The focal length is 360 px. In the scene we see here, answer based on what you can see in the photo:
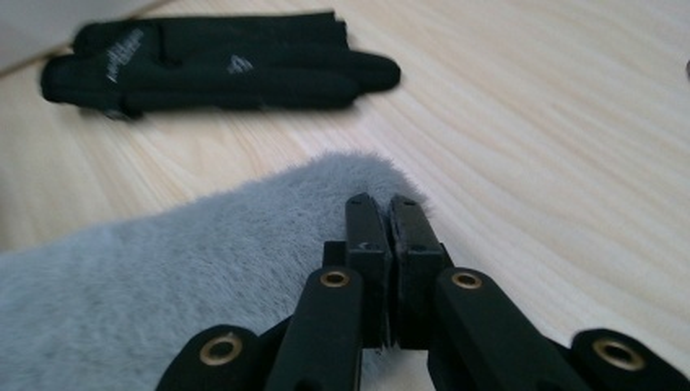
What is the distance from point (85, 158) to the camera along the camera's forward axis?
0.706ft

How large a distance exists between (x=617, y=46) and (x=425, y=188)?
0.17 m

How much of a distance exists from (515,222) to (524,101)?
0.271 ft

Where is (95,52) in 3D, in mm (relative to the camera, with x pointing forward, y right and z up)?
(224, -159, 91)

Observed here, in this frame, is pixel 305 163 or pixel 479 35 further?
pixel 479 35

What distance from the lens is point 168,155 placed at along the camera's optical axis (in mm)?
212

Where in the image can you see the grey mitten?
[165,277]

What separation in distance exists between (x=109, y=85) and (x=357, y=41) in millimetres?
161

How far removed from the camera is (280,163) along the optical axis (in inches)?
8.00

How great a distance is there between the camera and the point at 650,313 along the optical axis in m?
0.15

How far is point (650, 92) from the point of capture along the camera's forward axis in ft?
0.69

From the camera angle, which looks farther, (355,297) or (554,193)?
(554,193)

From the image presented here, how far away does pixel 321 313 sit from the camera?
0.200 ft

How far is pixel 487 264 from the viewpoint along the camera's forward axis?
16.9 cm

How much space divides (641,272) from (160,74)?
0.915ft

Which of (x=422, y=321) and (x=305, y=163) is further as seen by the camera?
(x=305, y=163)

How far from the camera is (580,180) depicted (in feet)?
0.62

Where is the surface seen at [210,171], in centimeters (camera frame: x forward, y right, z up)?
(20.4, -7.7, 1.3)
